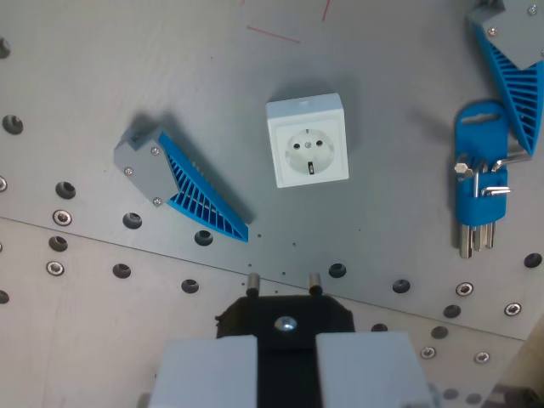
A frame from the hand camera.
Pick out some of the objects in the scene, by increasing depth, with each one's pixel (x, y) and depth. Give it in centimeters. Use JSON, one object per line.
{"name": "blue ribbed plastic finger", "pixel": [521, 92], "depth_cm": 41.7}
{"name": "white power socket", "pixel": [308, 138], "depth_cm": 42.6}
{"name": "blue ribbed plastic finger", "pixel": [196, 199], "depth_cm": 46.4}

